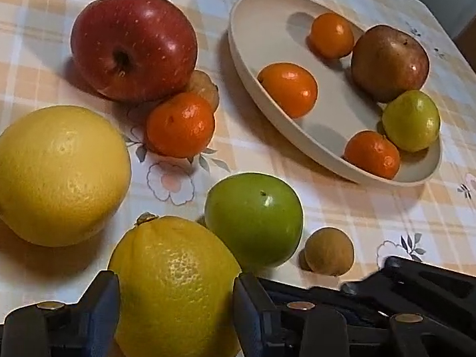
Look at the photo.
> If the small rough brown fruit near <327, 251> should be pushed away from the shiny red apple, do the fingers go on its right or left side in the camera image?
left
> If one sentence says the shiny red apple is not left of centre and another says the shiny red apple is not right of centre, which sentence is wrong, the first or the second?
the first
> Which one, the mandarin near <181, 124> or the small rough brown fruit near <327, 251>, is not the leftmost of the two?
the small rough brown fruit
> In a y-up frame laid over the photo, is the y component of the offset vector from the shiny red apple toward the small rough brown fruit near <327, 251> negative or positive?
negative
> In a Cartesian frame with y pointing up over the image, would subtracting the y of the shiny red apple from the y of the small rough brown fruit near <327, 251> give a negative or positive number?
negative
